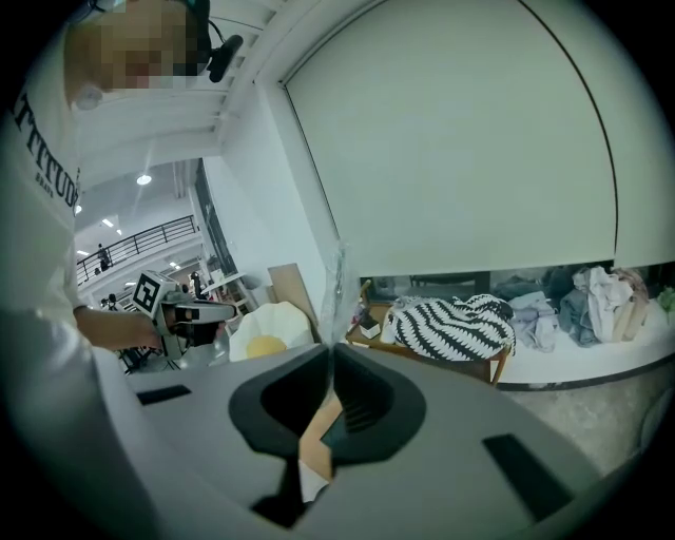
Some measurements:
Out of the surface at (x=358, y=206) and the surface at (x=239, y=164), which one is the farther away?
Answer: The surface at (x=239, y=164)
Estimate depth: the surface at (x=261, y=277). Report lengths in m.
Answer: 2.1 m
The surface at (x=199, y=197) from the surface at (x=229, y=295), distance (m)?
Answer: 5.0 m
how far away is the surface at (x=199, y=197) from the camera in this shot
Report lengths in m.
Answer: 4.5 m
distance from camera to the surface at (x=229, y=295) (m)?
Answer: 2.2 m
